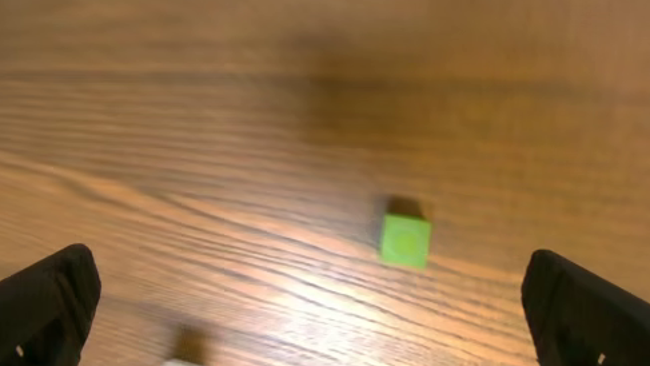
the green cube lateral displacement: 6 centimeters right.
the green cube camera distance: 26 centimeters.
